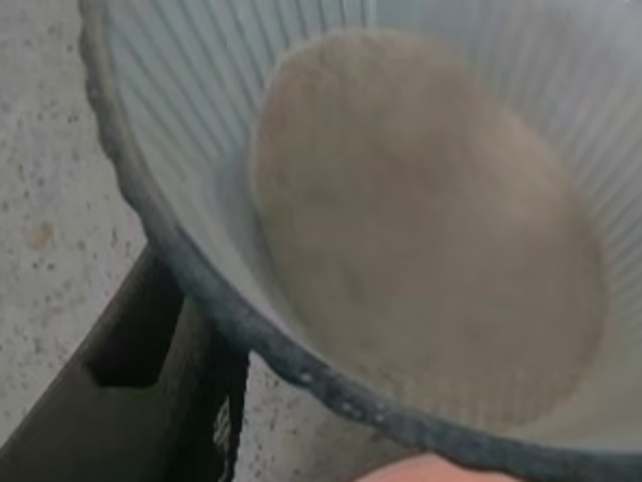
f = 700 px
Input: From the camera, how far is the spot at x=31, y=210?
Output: 12.4 in.
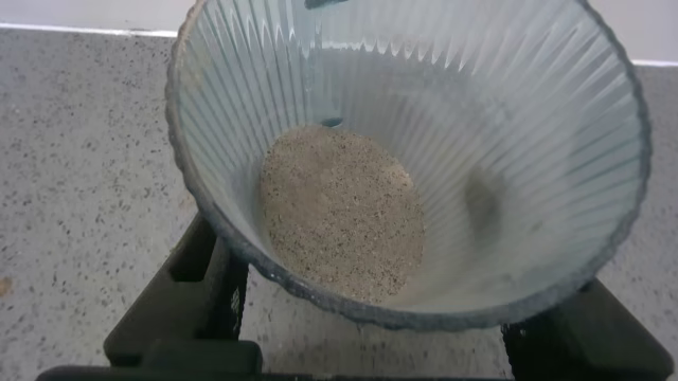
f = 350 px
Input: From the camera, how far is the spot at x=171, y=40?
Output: 11.1 in.
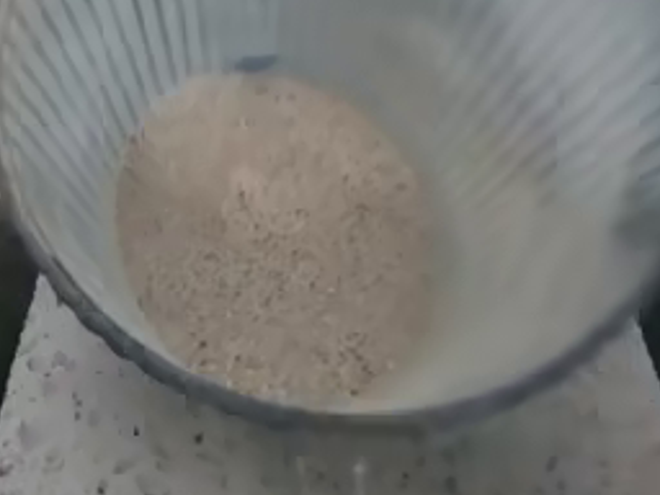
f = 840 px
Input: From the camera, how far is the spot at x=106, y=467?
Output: 7.3 in.
